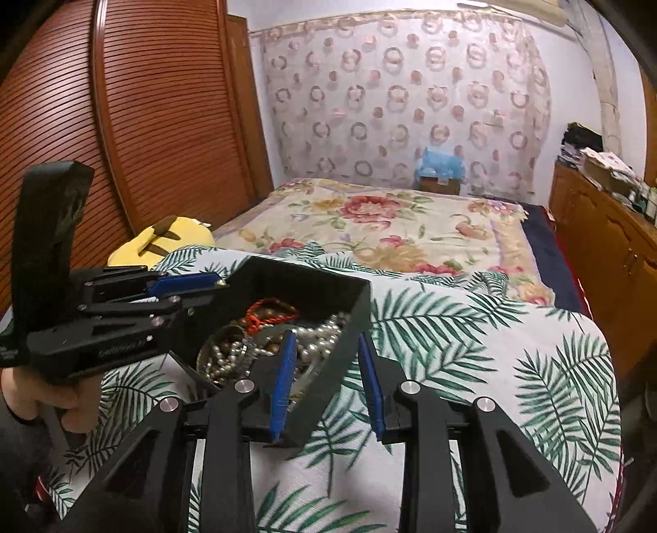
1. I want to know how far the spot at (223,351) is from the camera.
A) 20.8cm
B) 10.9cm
A
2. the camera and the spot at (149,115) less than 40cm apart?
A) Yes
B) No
B
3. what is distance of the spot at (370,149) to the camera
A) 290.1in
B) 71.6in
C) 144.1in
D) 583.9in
B
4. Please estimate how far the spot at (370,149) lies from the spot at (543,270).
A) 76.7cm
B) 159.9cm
B
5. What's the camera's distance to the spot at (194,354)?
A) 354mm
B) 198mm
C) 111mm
B
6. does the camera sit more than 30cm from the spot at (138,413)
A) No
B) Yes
A
